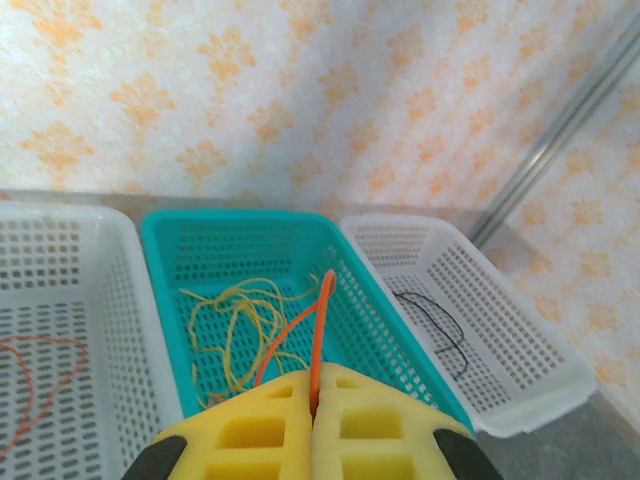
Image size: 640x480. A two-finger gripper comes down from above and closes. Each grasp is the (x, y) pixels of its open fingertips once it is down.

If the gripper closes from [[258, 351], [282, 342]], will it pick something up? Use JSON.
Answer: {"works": false, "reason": "misses"}

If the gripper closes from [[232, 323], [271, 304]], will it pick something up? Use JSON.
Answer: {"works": true}

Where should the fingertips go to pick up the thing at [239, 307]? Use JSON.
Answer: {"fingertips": [[224, 309], [276, 318]]}

